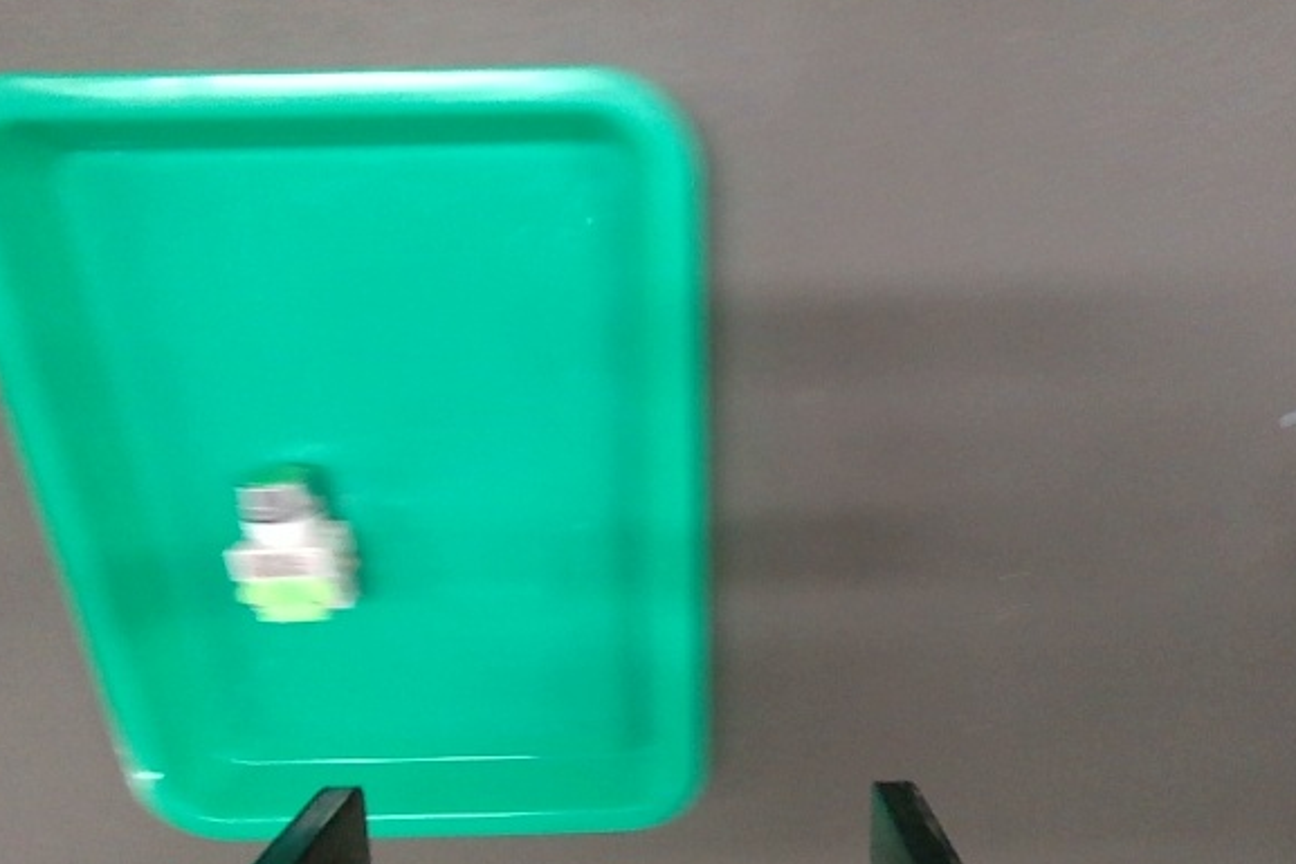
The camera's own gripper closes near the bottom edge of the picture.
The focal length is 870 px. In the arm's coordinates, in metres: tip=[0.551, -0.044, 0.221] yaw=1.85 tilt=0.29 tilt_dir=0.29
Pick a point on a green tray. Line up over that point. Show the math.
Green tray: pixel (652, 416)
Spot straight below the gripper: (648, 485)
Offset right in the image ≈ 0.003 m
Offset up in the image ≈ 0.028 m
Image right, in the arm's axes = (cos(yaw), sin(yaw)) = (cos(1.85), sin(1.85)) = (-0.276, 0.961)
Image up, in the arm's axes = (-sin(yaw), cos(yaw)) = (-0.961, -0.276)
Move = offset right × image right + offset up × image up = 0.003 × (-0.276, 0.961) + 0.028 × (-0.961, -0.276) = (-0.028, -0.005) m
Goal = tip + move = (0.551, -0.044) + (-0.028, -0.005) = (0.523, -0.049) m
Length of the move = √((-0.028)² + (-0.005)²) = 0.028 m
Already lined up (within 0.02 m)? 0.028 ≥ 0.02, so no
